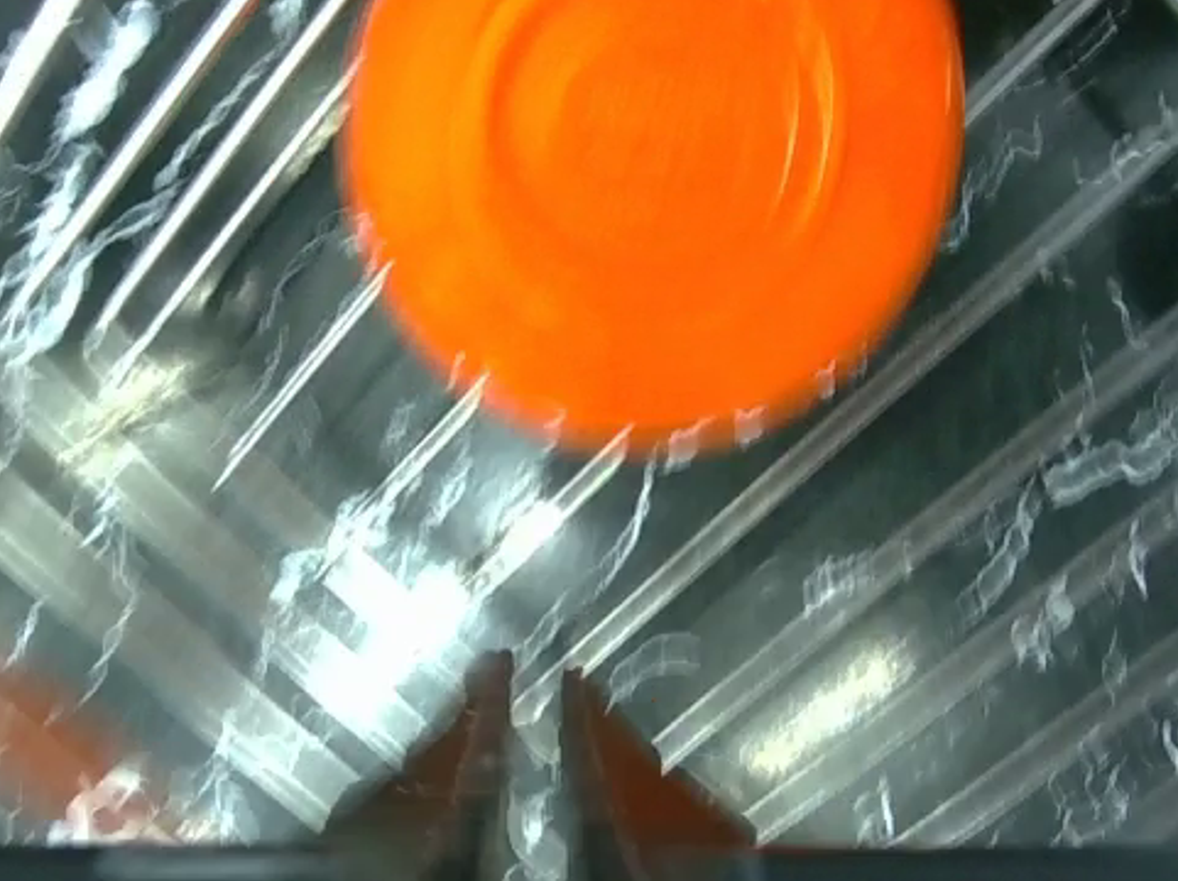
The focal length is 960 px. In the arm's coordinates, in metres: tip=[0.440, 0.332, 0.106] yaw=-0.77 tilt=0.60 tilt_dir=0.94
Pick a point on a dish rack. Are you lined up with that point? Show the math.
Dish rack: pixel (101, 424)
Going straight down, the gripper lands at: (574, 526)
Offset right in the picture: about -0.123 m
Offset up in the picture: about 0.026 m
Picture right, in the arm's axes = (cos(yaw), sin(yaw)) = (cos(-0.77), sin(-0.77)) = (0.718, -0.696)
Picture up, in the arm's axes = (-sin(yaw), cos(yaw)) = (0.696, 0.718)
Move = offset right * picture right + offset up * picture up = -0.123 * (0.718, -0.696) + 0.026 * (0.696, 0.718) = (-0.070, 0.104) m
Target = tip + move = (0.440, 0.332) + (-0.070, 0.104) = (0.370, 0.436) m
Distance to move = sqrt((-0.070)^2 + 0.104^2) = 0.125 m
Lined up (within 0.02 m)? 0.125 >= 0.02, so no
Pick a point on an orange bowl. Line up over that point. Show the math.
Orange bowl: pixel (650, 184)
Going straight down, the gripper lands at: (574, 526)
Offset right in the picture: about 0.017 m
Offset up in the picture: about 0.073 m
Picture right, in the arm's axes = (cos(yaw), sin(yaw)) = (cos(-0.77), sin(-0.77)) = (0.718, -0.696)
Picture up, in the arm's axes = (-sin(yaw), cos(yaw)) = (0.696, 0.718)
Move = offset right * picture right + offset up * picture up = 0.017 * (0.718, -0.696) + 0.073 * (0.696, 0.718) = (0.063, 0.041) m
Target = tip + move = (0.440, 0.332) + (0.063, 0.041) = (0.503, 0.373) m
Distance to move = sqrt(0.063^2 + 0.041^2) = 0.075 m
Lined up already (within 0.02 m)? 0.075 >= 0.02, so no
